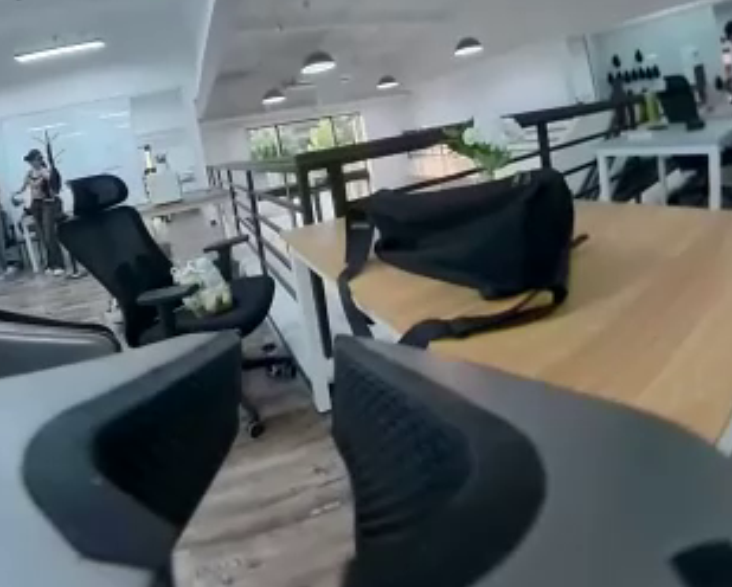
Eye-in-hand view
Give me the range from the camera to point column 285, row 413. 59 inches, roughly.
Range to point column 460, row 372? Around 4 inches.
What distance separates point column 377, row 389 from the camera? I'd estimate 4 inches.
distance camera point column 382, row 263 It's roughly 32 inches from the lens.
